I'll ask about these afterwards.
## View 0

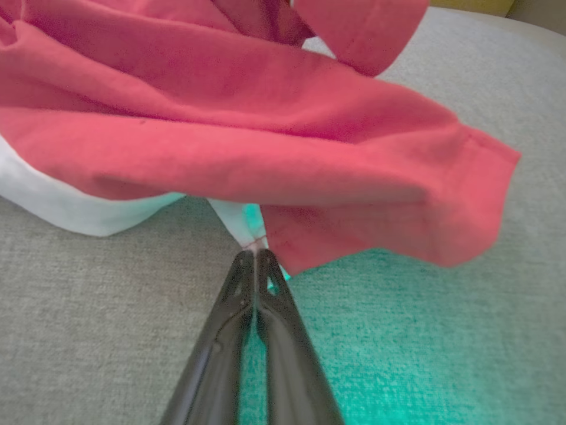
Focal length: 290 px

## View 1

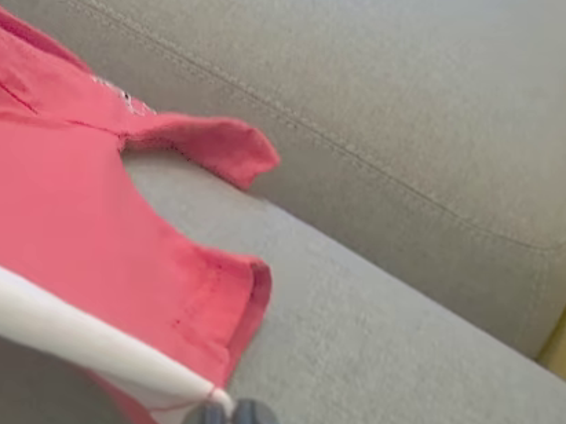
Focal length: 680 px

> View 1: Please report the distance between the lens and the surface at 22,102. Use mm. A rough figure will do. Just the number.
261
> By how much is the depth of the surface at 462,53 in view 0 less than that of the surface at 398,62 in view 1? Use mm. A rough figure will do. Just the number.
299
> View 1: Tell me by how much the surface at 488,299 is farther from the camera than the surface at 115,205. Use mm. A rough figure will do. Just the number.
233
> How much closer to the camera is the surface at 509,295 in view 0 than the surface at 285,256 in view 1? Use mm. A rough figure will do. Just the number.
174
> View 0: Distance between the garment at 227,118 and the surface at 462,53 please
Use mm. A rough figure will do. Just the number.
206
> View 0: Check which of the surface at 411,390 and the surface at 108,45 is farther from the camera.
surface at 108,45
